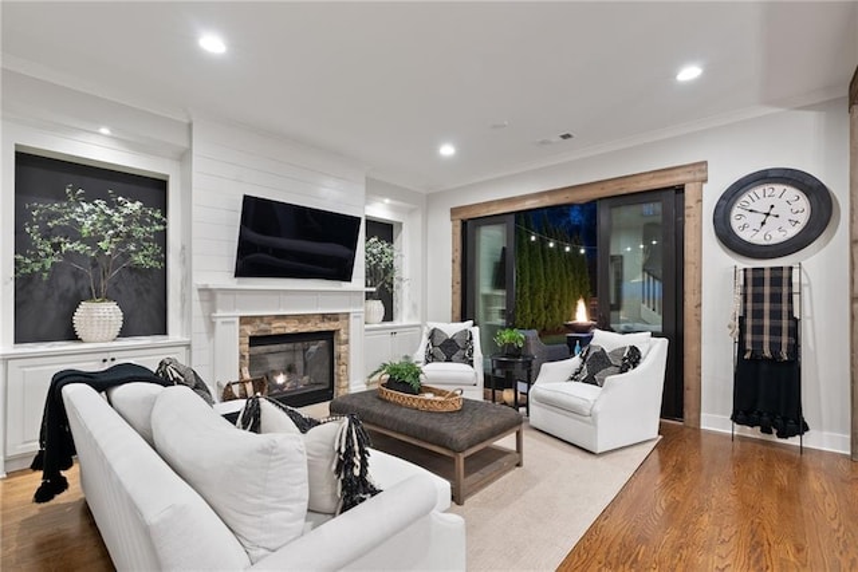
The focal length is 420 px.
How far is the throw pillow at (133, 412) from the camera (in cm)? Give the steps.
Edge pixels: (151, 383), (151, 446)
Real size ≈ 27.5 cm
Size in the image = 446 - 383 = 63 px
Depth = focal length × real size / size in the image = 420 × 27.5 / 63 = 183.3 cm
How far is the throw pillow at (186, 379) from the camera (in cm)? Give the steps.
Edge pixels: (156, 367), (215, 401)
Real size ≈ 42.3 cm
Size in the image = √((215 - 156)² + (401 - 367)²) = 68 px
Depth = focal length × real size / size in the image = 420 × 42.3 / 68 = 261.3 cm
